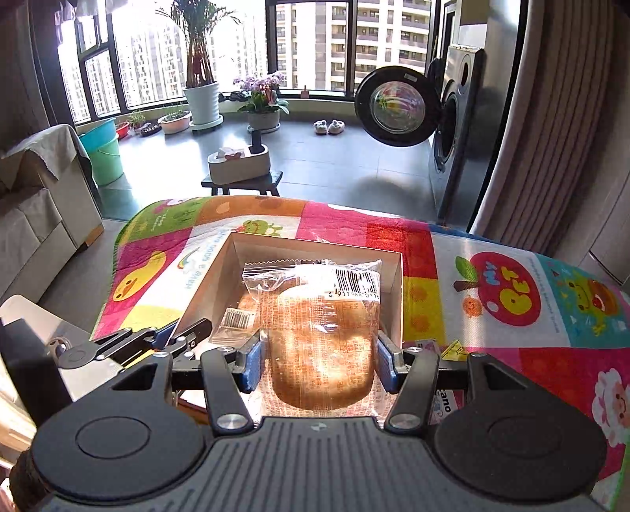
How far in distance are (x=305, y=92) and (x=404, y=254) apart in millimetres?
2404

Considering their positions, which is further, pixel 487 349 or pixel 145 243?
pixel 145 243

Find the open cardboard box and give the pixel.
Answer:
[393,283]

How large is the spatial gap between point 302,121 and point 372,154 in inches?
33.56

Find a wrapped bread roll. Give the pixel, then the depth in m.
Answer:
(320, 338), 0.130 m

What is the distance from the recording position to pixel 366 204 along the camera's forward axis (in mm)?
1460

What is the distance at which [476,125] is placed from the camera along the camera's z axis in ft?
2.91

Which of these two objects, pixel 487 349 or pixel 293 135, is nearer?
pixel 487 349

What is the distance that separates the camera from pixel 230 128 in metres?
2.21

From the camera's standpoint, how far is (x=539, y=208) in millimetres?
678

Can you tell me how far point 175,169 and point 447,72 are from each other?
5.946 feet

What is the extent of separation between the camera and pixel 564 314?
31.6 cm

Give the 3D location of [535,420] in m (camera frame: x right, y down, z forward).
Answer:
(0.050, 0.035, 0.047)

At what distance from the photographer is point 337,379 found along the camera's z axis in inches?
4.86

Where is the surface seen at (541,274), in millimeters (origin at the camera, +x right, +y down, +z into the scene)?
(354, 13, 370)

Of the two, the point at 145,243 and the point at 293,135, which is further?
the point at 293,135

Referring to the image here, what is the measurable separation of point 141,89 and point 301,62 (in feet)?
6.42

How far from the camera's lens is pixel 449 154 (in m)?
1.22

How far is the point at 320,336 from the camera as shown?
5.15 inches
